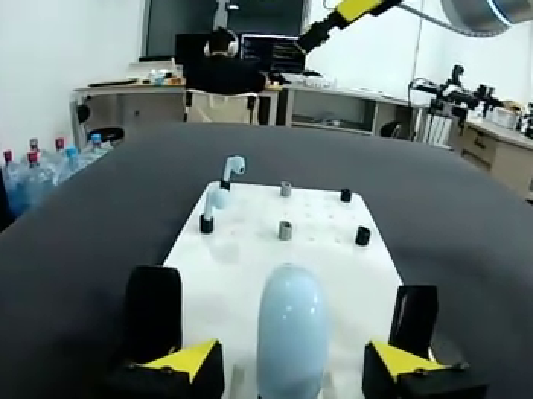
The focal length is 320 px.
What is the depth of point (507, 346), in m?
0.161
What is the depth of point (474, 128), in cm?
172.6
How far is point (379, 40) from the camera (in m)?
2.474
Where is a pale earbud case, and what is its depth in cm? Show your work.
Location: (291, 323)
Edge pixels: (258, 336), (330, 340)
Size in pixels = √((330 − 258)² + (340 − 336)²) = 72 px
Physical size ≈ 2.3 cm
Depth = focal length × physical size / size in pixels = 320 × 2.3 / 72 = 10.2 cm
